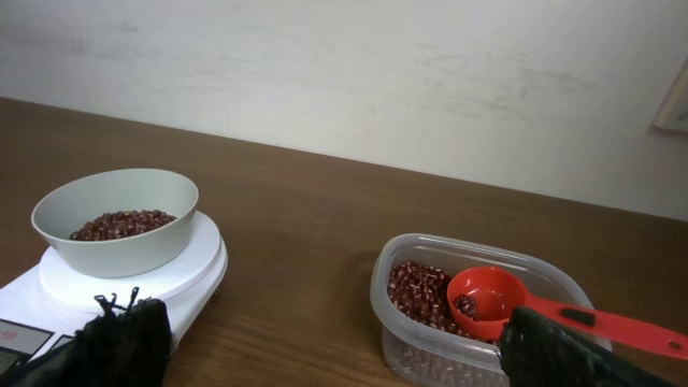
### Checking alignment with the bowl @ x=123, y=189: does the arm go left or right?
Should be left.

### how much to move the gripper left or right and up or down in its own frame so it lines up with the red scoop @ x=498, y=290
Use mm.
Move the gripper 132 mm to the right and 126 mm down.

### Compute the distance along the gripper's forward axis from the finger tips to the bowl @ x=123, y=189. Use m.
Looks like 0.237 m.

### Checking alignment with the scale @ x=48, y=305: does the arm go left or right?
Left.

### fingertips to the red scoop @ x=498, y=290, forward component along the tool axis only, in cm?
Close to 16.2 cm.

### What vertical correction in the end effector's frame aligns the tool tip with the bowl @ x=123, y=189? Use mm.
The gripper's vertical error to the bowl @ x=123, y=189, expressed in its own frame, is 68 mm down.

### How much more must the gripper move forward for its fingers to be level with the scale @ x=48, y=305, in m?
Still 0.134 m.

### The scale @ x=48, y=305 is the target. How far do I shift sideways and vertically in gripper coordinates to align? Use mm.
In the end effector's frame, pointing the fingers straight at the scale @ x=48, y=305 calls for a shift of 228 mm to the left and 121 mm down.

